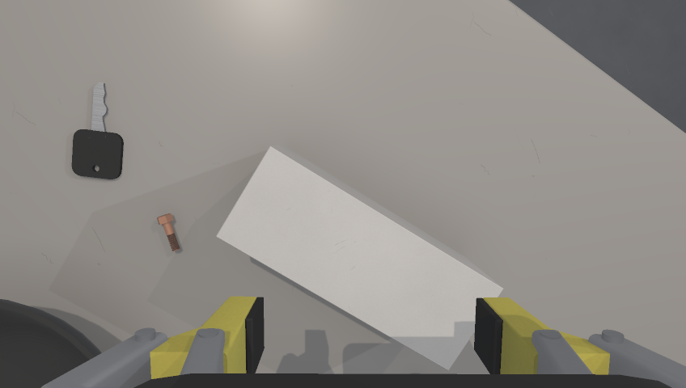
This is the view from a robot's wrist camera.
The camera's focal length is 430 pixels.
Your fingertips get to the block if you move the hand 0.1cm to the left, 0.3cm up and 7.1cm forward.
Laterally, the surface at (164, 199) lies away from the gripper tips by 11.4cm to the left.
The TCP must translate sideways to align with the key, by 14.9cm to the left.
